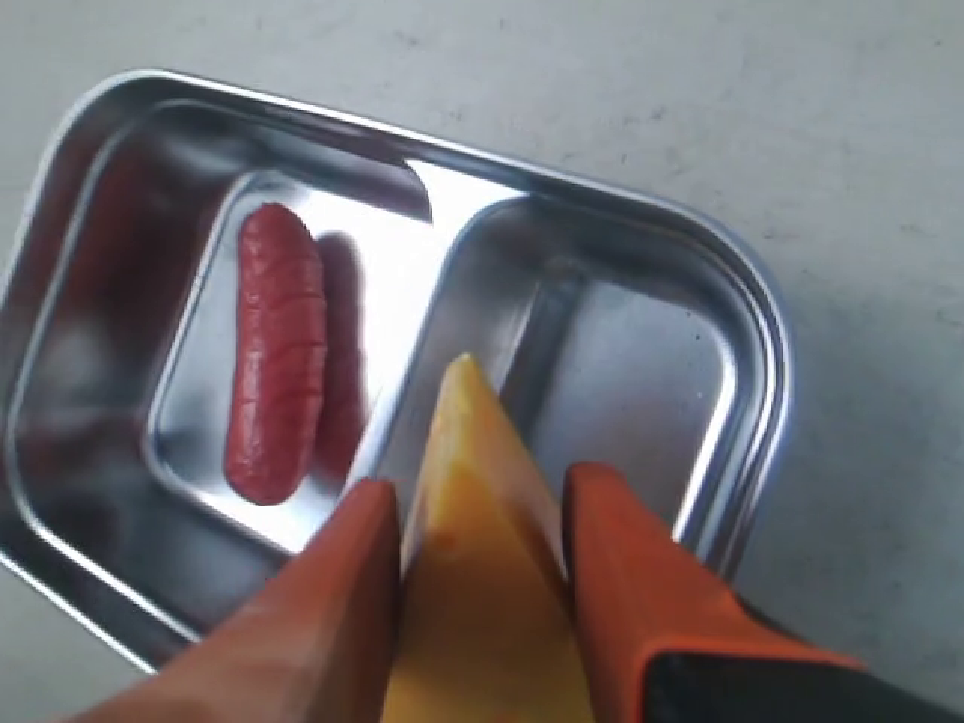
Which vertical line of a 3x3 composition grid lies closer to the red sausage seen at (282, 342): right or left? Return JSON. -> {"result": "left"}
To set a sponge in the same half of the image as the red sausage, should the robot put it in the right or left half? Return JSON. -> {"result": "left"}
First claim: the red sausage is nearer the camera than the yellow cheese. Second claim: the yellow cheese is nearer the camera than the red sausage. Which is true, the first claim or the second claim? Return JSON. -> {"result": "the second claim"}
Would it be correct to say the red sausage sits farther from the lens than the yellow cheese? Return JSON. -> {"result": "yes"}
